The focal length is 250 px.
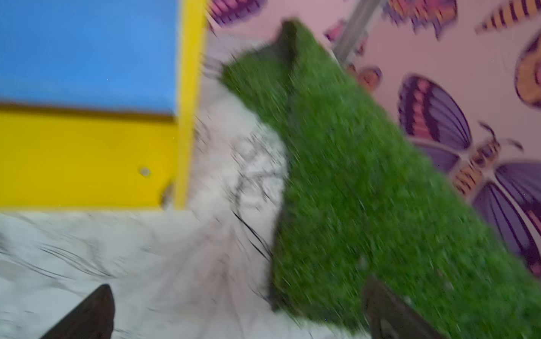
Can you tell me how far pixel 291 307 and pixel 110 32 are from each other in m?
0.254

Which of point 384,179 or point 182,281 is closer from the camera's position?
point 182,281

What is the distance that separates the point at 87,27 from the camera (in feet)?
0.501

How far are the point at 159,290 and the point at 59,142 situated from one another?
0.176 meters

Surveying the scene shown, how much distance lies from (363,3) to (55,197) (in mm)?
583

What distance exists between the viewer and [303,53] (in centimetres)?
35.4

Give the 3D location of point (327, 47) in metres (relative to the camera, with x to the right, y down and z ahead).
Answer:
(0.124, -0.258, 0.578)

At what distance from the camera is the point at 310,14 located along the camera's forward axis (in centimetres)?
51.3

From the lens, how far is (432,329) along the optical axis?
79mm

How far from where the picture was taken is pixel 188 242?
244mm

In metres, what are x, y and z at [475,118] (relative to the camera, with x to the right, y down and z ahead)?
(0.258, -0.062, 0.359)

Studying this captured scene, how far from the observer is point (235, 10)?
0.471m

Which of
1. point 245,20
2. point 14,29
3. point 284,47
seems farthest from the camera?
point 245,20

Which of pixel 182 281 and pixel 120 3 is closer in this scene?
pixel 120 3

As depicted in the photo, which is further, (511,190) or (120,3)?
(511,190)

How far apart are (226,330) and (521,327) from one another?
23.5 cm

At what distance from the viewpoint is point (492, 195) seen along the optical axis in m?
0.344

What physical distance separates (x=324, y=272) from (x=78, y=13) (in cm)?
28.7

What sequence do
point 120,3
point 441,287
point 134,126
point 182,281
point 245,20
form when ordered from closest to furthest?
point 120,3, point 182,281, point 441,287, point 134,126, point 245,20

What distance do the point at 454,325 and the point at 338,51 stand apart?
499mm

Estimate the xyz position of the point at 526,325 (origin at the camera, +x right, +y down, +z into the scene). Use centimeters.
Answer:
(19.9, 11.4, 23.8)

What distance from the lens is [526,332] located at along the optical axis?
237 millimetres

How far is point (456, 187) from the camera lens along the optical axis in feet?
1.240
